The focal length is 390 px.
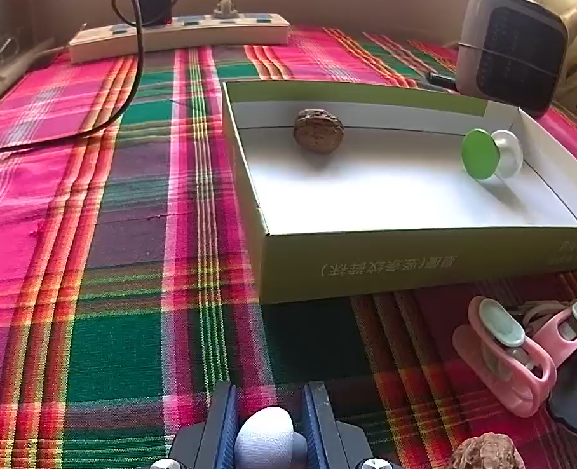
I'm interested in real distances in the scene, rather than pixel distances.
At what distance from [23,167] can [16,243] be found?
0.250 ft

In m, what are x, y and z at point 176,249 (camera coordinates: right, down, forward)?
(-0.049, 0.006, 0.168)

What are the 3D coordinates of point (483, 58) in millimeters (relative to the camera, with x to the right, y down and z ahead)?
(188, -177, 320)

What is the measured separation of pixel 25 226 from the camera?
0.171 metres

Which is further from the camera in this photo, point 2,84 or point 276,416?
point 2,84

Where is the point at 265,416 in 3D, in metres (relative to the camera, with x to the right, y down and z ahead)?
(-0.006, 0.049, 0.098)

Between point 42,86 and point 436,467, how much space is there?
43.4 cm

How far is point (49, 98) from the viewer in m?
0.292

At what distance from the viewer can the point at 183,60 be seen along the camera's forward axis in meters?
0.364

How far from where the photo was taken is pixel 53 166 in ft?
0.693

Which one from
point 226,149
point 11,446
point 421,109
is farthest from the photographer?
point 421,109

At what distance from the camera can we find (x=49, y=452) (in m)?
0.096

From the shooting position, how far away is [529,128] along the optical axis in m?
0.267

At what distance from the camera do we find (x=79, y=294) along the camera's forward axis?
145mm

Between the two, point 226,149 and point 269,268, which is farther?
point 226,149

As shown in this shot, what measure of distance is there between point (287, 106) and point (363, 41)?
0.324m

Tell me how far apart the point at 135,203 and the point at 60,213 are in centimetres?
4.2

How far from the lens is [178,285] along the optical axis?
15.4cm

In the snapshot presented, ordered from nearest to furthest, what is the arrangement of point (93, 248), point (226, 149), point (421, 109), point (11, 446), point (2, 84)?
point (11, 446)
point (93, 248)
point (226, 149)
point (421, 109)
point (2, 84)

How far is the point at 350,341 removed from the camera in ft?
0.468

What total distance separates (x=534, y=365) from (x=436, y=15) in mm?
643

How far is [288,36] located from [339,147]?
255mm

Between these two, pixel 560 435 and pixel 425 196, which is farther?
pixel 425 196
